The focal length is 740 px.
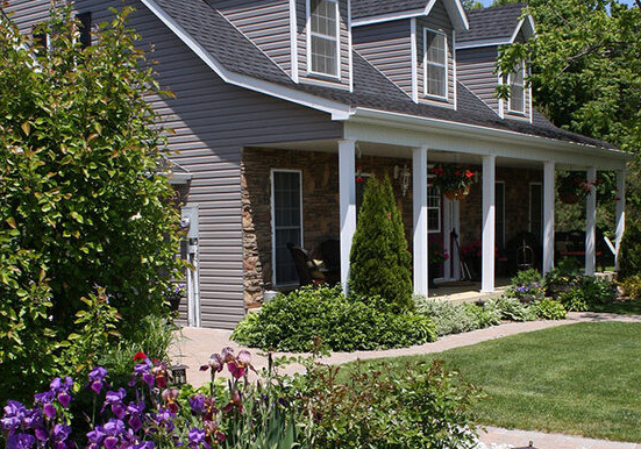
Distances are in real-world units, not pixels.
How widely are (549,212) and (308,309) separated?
26.0 ft

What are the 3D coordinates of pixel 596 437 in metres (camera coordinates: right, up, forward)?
(2.36, -1.82, 6.29)

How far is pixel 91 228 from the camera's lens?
4.72 meters

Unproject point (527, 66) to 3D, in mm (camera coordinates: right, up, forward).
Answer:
(4839, 3684, 17247)

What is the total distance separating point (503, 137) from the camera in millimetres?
14404

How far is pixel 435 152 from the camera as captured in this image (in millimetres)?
15609

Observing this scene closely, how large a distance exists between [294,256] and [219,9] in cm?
490

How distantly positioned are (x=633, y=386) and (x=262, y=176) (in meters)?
6.70

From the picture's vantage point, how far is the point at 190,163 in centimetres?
1264

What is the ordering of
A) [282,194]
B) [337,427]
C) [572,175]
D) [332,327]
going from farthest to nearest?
1. [572,175]
2. [282,194]
3. [332,327]
4. [337,427]

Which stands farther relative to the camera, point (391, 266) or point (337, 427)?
point (391, 266)

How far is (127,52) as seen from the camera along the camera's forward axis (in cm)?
499

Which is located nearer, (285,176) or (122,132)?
(122,132)

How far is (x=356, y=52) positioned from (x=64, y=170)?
1281cm

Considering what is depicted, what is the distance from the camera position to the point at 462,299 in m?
13.7

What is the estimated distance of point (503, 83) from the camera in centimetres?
1790

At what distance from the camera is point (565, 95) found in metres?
27.1

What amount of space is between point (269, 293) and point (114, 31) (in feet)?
24.1

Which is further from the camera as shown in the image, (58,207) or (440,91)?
(440,91)

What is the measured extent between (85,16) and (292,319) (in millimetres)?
7069

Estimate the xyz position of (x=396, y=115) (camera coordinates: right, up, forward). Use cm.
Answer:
(116, 167, 1135)

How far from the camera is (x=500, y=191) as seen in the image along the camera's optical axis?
2051 centimetres

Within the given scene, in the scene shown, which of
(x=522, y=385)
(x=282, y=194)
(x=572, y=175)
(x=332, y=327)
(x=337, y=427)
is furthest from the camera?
(x=572, y=175)
